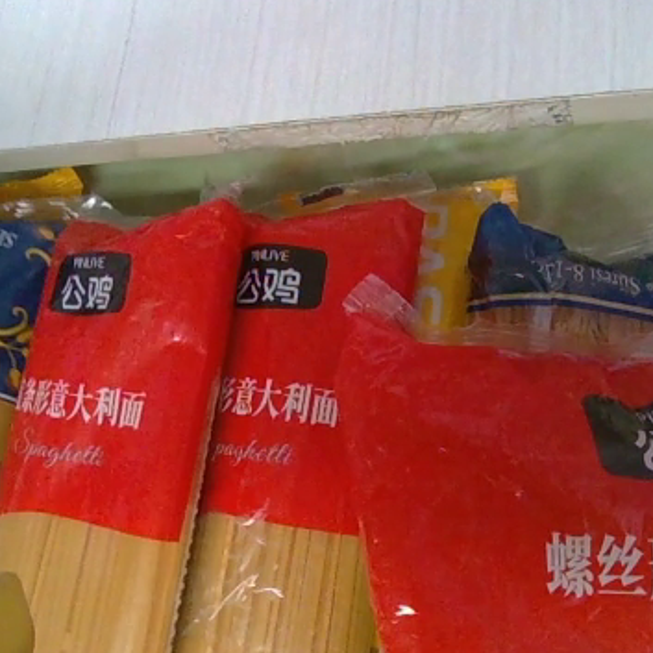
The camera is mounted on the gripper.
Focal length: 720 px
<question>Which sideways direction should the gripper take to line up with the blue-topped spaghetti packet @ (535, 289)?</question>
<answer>right</answer>
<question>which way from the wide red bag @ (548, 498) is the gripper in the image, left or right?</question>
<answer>left</answer>
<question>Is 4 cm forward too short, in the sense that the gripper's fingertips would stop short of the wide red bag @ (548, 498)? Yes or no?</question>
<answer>Yes.</answer>
